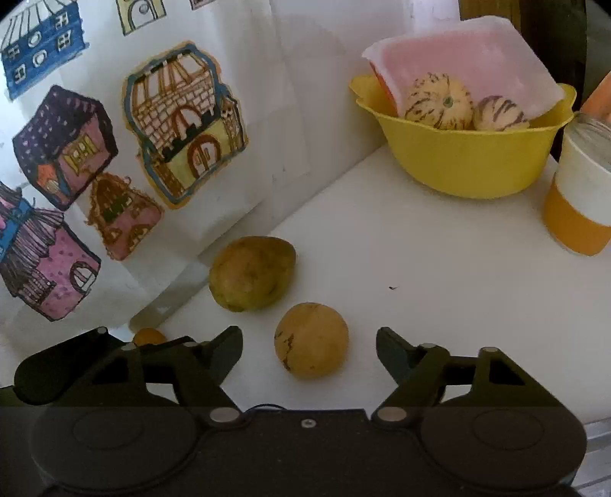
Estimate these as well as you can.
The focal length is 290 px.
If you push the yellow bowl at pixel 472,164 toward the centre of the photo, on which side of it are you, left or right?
Right.

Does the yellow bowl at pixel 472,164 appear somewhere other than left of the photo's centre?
Yes.

